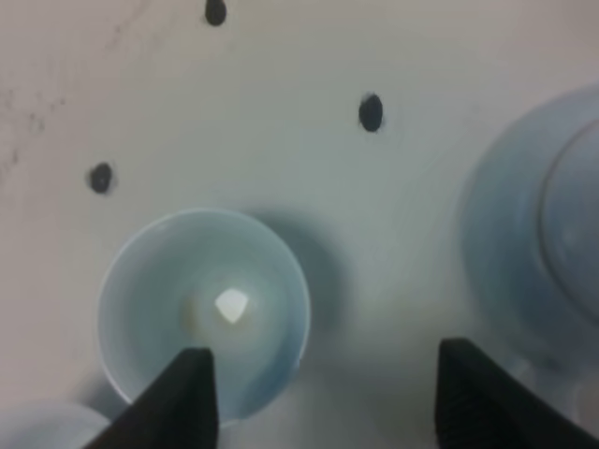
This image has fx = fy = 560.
measured depth of the point at (x=326, y=388) (cm) = 17.9
measured depth of the point at (x=343, y=152) (cm) = 19.1
measured depth of the point at (x=562, y=15) (cm) = 19.1
measured depth of the point at (x=125, y=364) (cm) = 15.1
measured depth of the point at (x=466, y=202) (cm) = 18.4
